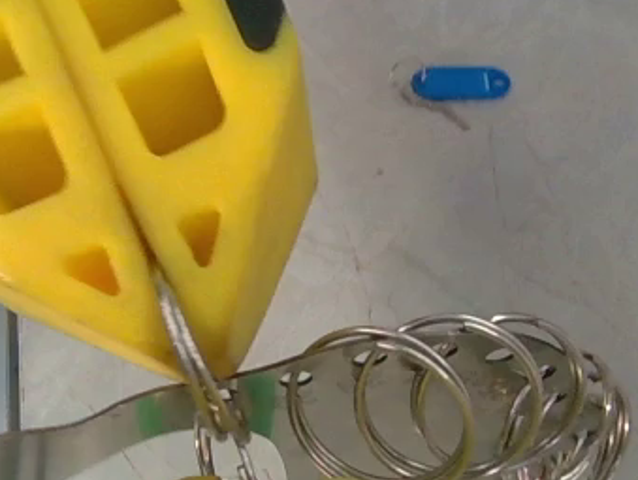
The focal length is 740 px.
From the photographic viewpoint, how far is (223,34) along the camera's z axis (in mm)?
80

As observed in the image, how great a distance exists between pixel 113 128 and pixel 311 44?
1.130 ft

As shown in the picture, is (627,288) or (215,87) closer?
(215,87)

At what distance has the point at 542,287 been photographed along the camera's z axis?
1.027 feet

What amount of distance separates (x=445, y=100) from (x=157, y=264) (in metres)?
0.317

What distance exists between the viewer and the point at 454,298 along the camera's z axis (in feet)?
1.023

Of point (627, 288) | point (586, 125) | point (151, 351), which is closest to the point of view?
point (151, 351)

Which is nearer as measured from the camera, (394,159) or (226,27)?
(226,27)

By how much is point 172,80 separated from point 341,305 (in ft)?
0.775

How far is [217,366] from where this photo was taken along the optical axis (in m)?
0.082

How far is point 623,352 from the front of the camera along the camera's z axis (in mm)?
295

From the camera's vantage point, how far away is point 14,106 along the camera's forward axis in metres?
0.077

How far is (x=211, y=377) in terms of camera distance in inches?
3.14

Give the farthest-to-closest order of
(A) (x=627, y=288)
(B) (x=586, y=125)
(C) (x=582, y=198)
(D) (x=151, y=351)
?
(B) (x=586, y=125)
(C) (x=582, y=198)
(A) (x=627, y=288)
(D) (x=151, y=351)

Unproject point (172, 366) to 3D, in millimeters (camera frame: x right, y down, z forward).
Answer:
(-16, 14, 80)

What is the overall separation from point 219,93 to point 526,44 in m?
0.352

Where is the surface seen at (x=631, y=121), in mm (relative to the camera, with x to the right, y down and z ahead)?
(148, -57, 364)

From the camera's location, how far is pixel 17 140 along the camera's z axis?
7.9 centimetres

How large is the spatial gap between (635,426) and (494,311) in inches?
2.58

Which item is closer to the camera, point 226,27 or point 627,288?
point 226,27

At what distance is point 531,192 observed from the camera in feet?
1.121

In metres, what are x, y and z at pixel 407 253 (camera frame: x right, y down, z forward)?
(0.038, 0.006, 0.326)

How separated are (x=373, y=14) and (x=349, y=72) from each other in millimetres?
49
